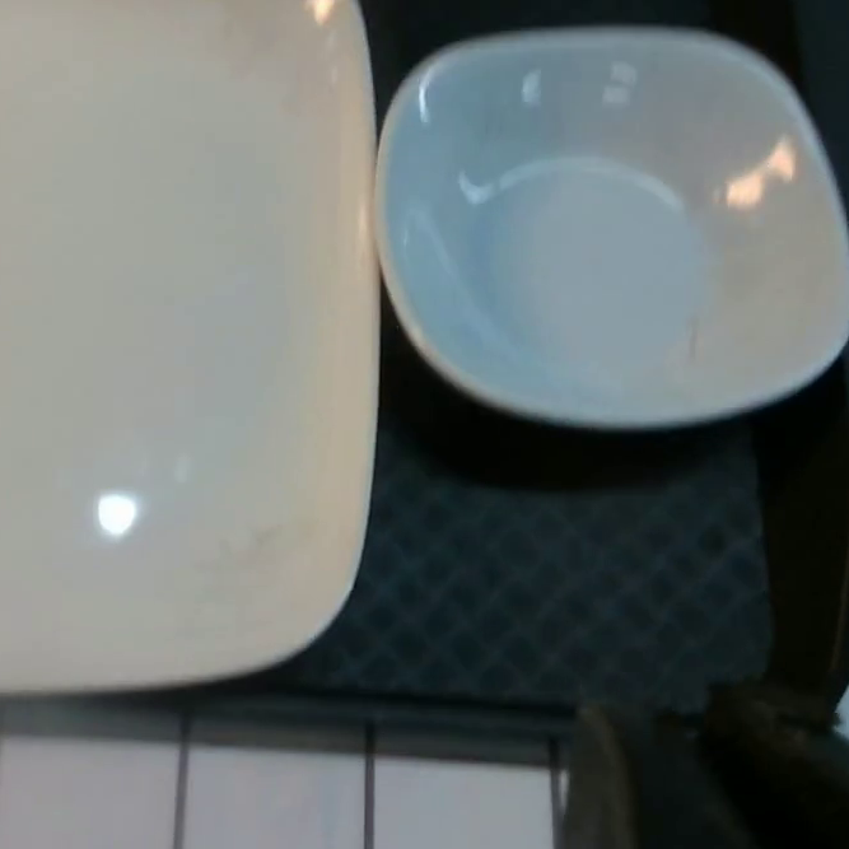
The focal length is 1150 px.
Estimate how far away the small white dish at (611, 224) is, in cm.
31.3
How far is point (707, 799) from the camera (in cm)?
8.8
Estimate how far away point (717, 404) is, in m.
0.303
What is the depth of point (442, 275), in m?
0.324
